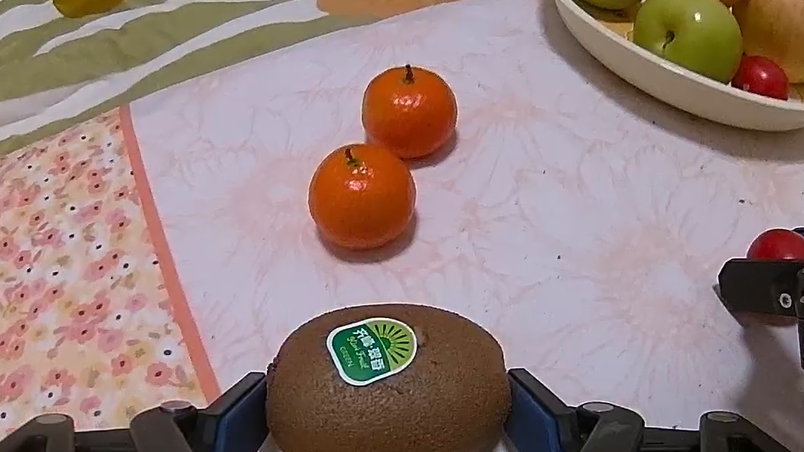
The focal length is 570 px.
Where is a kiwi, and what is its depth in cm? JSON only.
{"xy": [360, 414], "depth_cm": 12.3}
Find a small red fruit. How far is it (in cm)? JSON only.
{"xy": [773, 245], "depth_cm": 16.9}
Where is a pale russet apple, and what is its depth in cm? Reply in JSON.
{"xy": [794, 21], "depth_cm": 21.9}
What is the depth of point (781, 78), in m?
0.225
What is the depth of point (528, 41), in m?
0.285
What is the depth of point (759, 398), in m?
0.161
